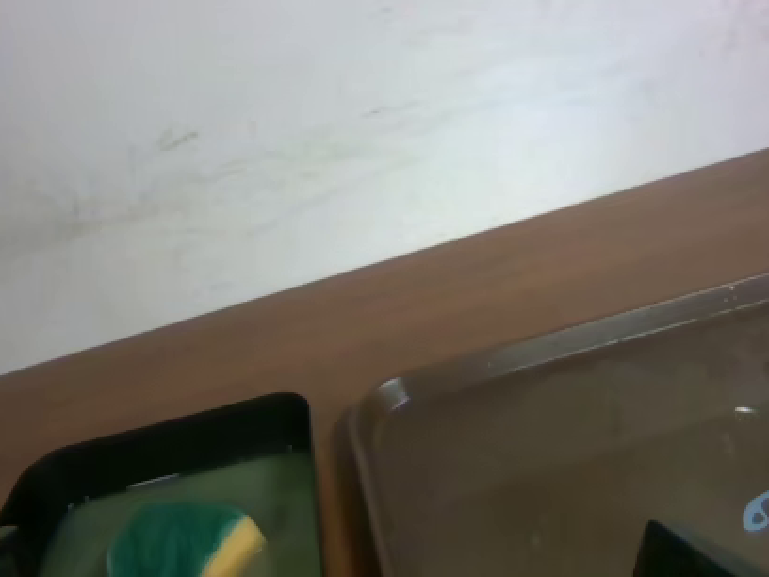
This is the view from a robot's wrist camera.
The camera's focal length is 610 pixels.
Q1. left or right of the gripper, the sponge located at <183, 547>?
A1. left

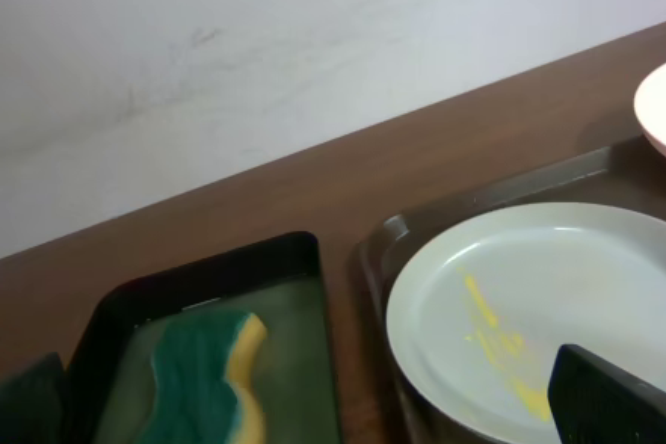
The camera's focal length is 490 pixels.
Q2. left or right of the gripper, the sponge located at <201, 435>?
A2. left

